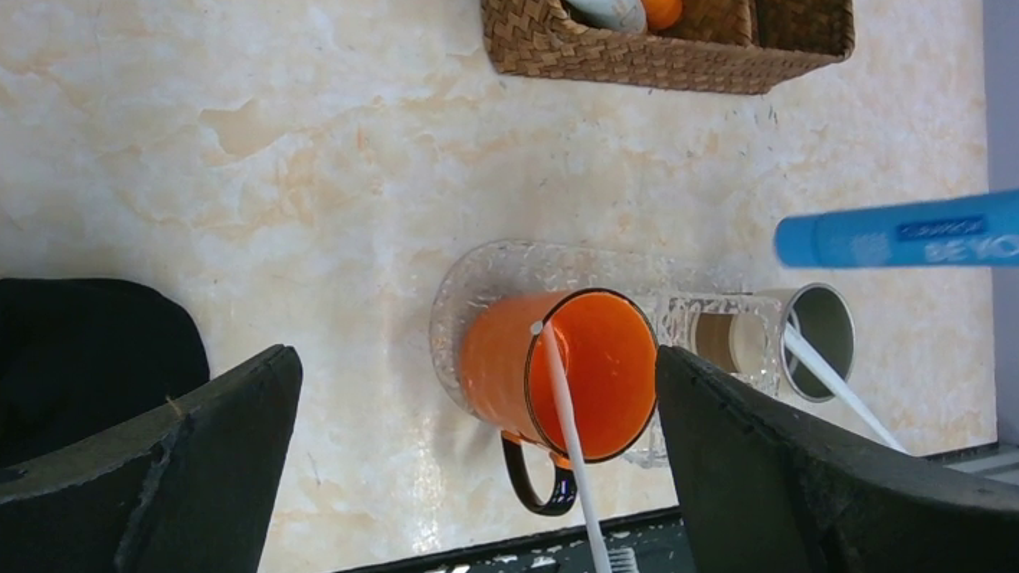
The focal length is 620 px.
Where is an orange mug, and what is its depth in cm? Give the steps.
Location: (602, 327)
Endpoints: (496, 425), (655, 341)
Span in the image = √((655 − 496)² + (425 − 341)²) = 180 px
Actual span ≈ 9.8 cm
Distance from the camera = focal length × actual span / span in the image = 620 × 9.8 / 180 = 33.8 cm
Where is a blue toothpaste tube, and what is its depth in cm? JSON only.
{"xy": [1001, 229], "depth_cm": 24.9}
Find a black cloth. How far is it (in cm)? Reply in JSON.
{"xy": [0, 373], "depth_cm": 24.6}
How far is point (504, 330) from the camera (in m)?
0.333
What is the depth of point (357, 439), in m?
0.354
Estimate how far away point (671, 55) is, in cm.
38.9
